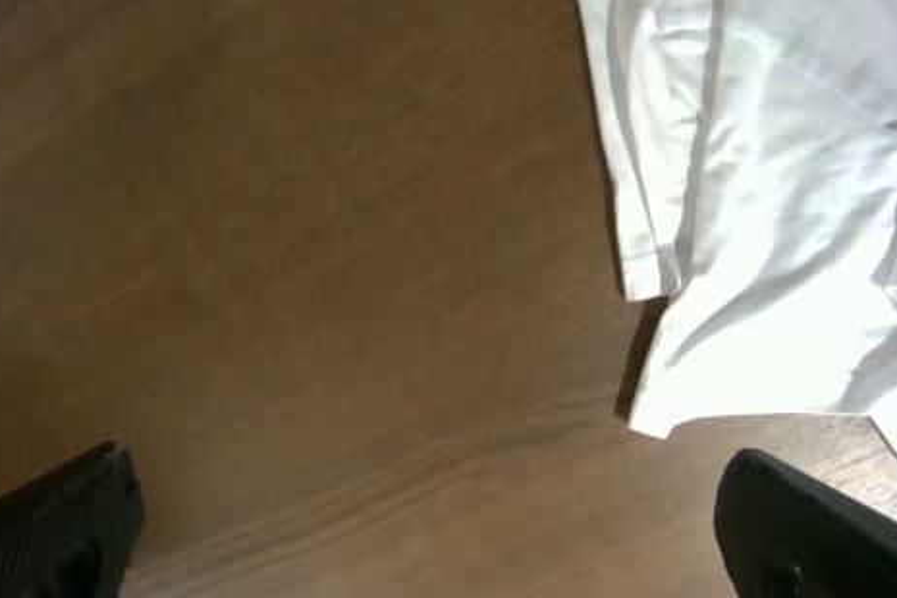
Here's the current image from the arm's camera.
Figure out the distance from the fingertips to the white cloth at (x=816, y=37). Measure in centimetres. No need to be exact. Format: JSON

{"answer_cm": 29}

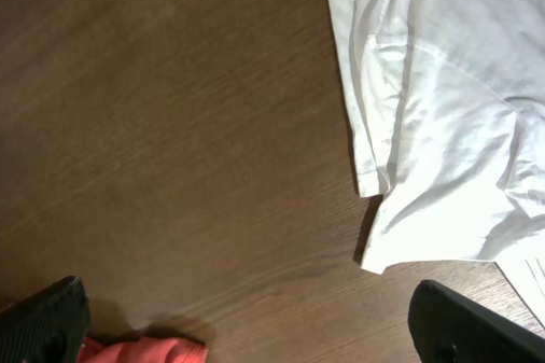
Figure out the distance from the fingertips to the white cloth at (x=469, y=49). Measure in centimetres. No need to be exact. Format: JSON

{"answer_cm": 29}

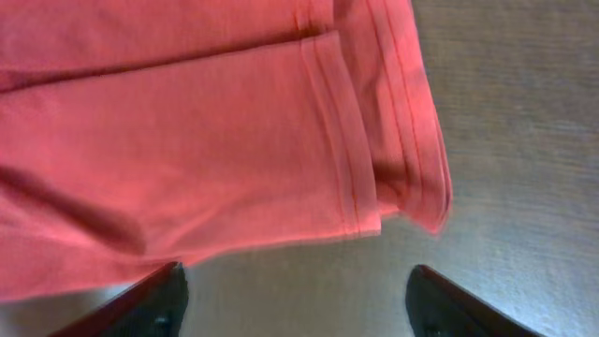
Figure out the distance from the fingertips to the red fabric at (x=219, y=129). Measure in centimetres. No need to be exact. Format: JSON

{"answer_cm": 8}

